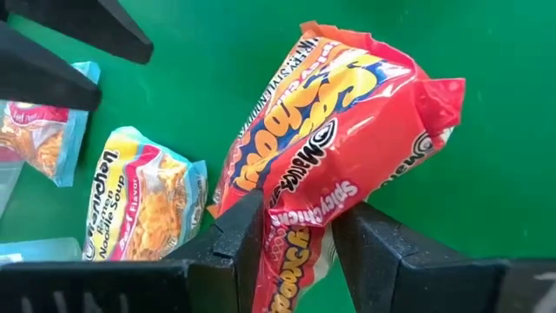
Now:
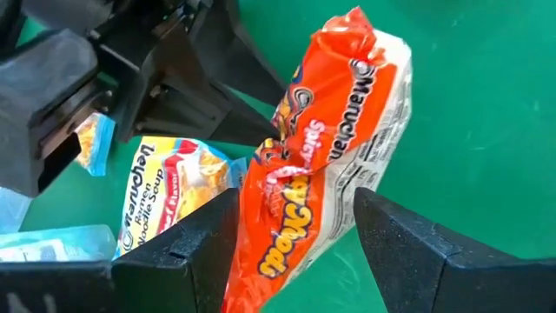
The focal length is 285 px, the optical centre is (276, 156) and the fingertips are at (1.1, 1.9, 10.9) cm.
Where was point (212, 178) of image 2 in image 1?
[169, 182]
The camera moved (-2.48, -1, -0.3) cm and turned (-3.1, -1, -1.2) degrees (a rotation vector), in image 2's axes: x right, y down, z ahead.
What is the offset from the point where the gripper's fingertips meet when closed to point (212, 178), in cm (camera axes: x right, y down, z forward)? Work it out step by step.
Match in image 1: (169, 182)
Lens distortion: small
With the camera's turn undone = (169, 182) rotated by (3.1, 1, 1.2) degrees = (175, 164)
Parallax in x = 175 - 212 = -37 px
Pixels from centre = 175 - 276 = -101 px
Depth = (focal length * move right - pixels from centre * move ahead) / parallax = (285 * (-2.48) - (-101) * (-0.3)) / (-37) = (-706.8 - 30.3) / (-37) = -737.1 / (-37) = 19.9 cm
Right of the camera = (x - centre x) * depth / focal length = (212 - 276) * 19.9 / 285 = -4.5 cm
Down from the camera = (y - centre y) * depth / focal length = (178 - 156) * 19.9 / 285 = 1.5 cm
Offset = (right, down, depth) - fingertips = (-4.5, 1.5, 19.9) - (1.1, 1.9, 10.9) = (-5.6, -0.4, 9.0) cm
Between the fingers? no
